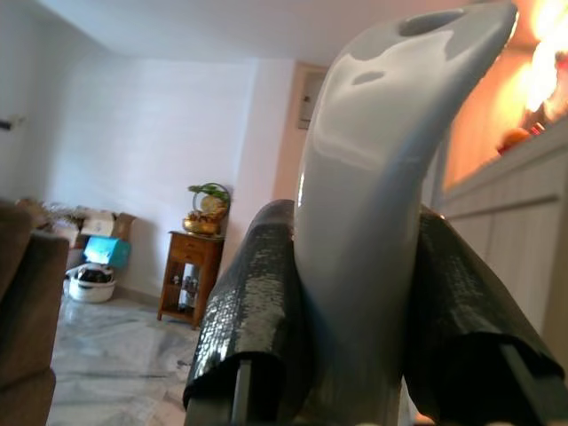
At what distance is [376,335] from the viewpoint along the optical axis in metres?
0.062

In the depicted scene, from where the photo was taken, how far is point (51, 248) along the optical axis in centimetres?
99.5

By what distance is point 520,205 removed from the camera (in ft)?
3.030

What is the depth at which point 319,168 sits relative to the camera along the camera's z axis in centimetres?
5.9

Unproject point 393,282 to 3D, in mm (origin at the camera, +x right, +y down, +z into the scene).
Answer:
(18, 12, 59)

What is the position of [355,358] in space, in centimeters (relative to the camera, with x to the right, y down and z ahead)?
(1.2, 2.6, 6.3)

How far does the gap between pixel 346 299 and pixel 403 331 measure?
0.014 metres

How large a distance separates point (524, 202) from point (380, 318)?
1.041 metres

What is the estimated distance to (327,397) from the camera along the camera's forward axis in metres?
0.067

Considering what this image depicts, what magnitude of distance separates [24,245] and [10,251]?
0.044 meters

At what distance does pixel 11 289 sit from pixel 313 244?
1125 mm

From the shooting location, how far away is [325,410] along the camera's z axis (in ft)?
0.223

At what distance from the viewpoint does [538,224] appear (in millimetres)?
858

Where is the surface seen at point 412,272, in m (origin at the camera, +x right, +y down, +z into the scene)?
(0.022, 0.011, 0.062)

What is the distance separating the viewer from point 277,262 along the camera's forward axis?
6.2cm

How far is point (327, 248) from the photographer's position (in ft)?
0.190

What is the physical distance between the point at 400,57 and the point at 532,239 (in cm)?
98.9
